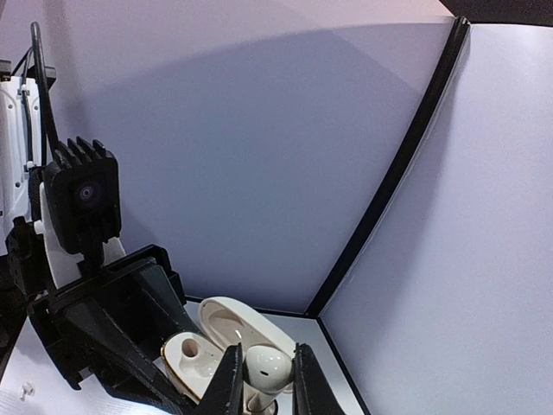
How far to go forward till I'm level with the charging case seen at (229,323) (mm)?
Something like 21 mm.

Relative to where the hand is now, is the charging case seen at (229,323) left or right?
Left, as far as I can tell.

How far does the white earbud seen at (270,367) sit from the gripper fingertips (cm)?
Looks like 1.7 cm.

